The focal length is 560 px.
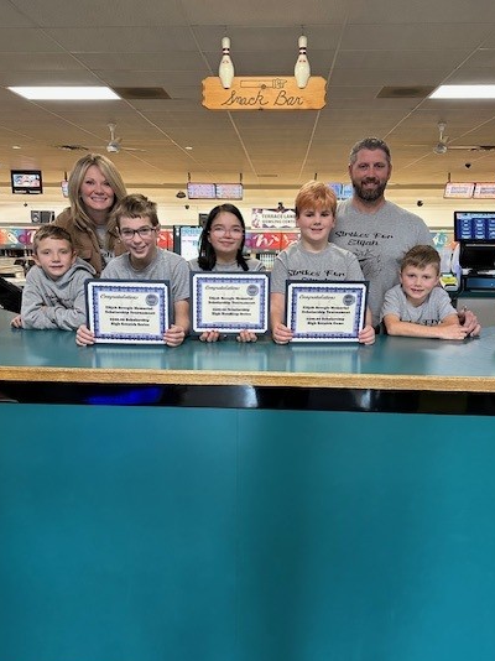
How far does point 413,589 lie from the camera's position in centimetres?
155

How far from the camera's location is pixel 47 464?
1.55 meters

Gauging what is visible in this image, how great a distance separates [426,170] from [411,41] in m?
7.47

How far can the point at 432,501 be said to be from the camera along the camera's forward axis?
151 centimetres

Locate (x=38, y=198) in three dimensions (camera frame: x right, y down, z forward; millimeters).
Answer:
(-6118, -3854, 16798)

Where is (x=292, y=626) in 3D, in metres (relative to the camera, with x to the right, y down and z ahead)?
(0.13, 0.86, 1.59)

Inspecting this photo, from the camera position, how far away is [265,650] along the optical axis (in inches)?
63.2

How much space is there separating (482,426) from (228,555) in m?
0.78

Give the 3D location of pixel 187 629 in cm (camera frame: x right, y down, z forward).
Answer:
(-18, 88, 161)

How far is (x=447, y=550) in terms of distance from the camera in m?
1.52

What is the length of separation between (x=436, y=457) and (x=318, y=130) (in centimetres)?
673

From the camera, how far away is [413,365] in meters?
1.49

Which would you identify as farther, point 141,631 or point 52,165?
point 52,165

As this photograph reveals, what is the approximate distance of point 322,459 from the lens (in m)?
1.49

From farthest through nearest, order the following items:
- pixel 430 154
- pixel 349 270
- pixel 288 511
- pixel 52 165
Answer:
pixel 52 165
pixel 430 154
pixel 349 270
pixel 288 511

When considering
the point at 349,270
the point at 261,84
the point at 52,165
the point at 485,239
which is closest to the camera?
the point at 349,270

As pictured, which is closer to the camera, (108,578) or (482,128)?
(108,578)

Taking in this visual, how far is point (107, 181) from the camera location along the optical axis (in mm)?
2374

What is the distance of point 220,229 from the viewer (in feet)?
7.03

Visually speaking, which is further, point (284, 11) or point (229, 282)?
point (284, 11)

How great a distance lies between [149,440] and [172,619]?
56 centimetres

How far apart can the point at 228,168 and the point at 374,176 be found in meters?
9.54

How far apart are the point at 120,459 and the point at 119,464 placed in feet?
0.05
